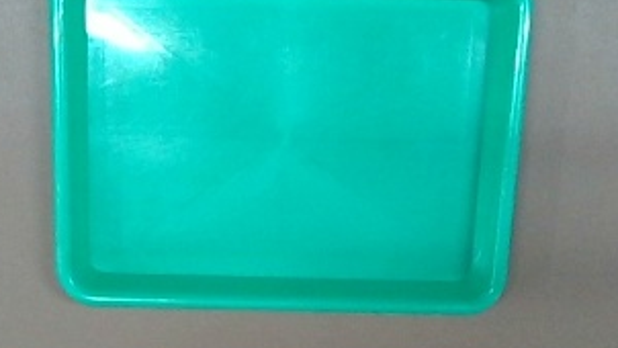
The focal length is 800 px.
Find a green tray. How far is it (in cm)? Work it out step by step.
Position in the image: (289, 134)
Opposite edges: (55, 126), (517, 141)
Span in pixels = √((517 - 55)² + (141 - 126)²) = 462 px
Actual span ≈ 33.5 cm
Depth = focal length · actual span / span in pixels = 800 · 33.5 / 462 = 58.0 cm
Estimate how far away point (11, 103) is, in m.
0.579
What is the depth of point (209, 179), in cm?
59.9
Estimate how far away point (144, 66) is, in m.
0.578
